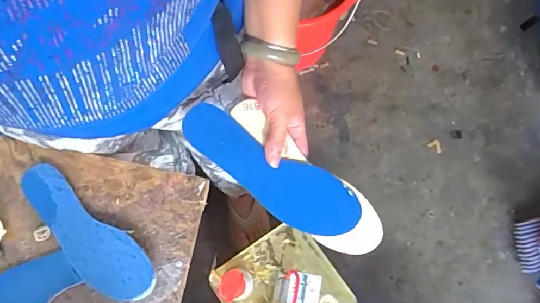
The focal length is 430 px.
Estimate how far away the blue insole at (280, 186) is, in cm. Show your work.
Endpoints: (182, 123), (356, 224)
True span ~ 23.6 cm
Span in pixels = sqrt((356 - 182)**2 + (224 - 123)**2) = 201 px
Depth = focal length * true span / span in pixels = 430 * 23.6 / 201 = 50.5 cm
